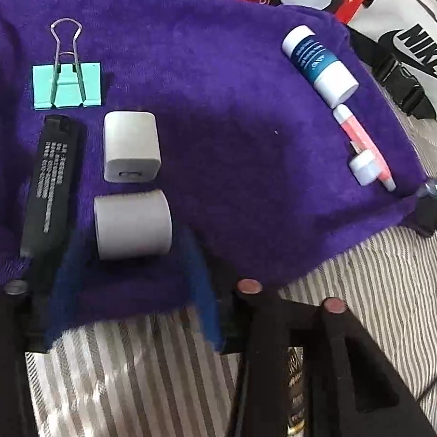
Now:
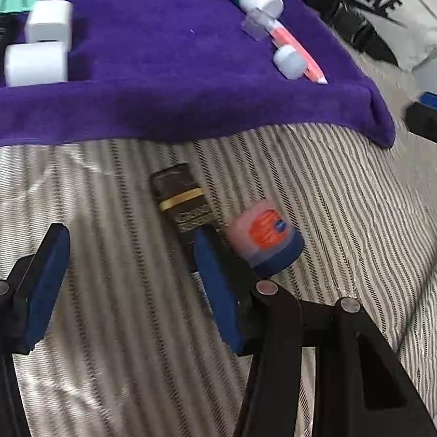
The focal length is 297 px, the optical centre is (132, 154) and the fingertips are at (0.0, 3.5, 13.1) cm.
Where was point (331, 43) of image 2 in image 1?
[398, 136]
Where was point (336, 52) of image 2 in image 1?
[403, 147]
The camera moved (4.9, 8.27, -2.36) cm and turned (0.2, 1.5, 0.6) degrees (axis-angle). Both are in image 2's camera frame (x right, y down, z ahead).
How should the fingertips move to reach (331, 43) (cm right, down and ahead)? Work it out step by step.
In image 1: (398, 136)
Lens distortion: too large to triangulate
Estimated depth ≈ 21.3 cm
Right of the camera ≈ 18.3 cm
Down from the camera ≈ -10.2 cm
From the fingertips = (right, down, depth) − fingertips = (18.3, -10.2, 21.3) − (0.0, 3.5, 13.1) = (18.3, -13.7, 8.2) cm
Between the fingers? no
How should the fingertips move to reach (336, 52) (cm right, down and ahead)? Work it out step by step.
In image 1: (403, 147)
Lens distortion: too large to triangulate
Estimated depth ≈ 20.9 cm
Right of the camera ≈ 18.4 cm
Down from the camera ≈ -9.2 cm
From the fingertips = (right, down, depth) − fingertips = (18.4, -9.2, 20.9) − (0.0, 3.5, 13.1) = (18.4, -12.7, 7.8) cm
Between the fingers? no
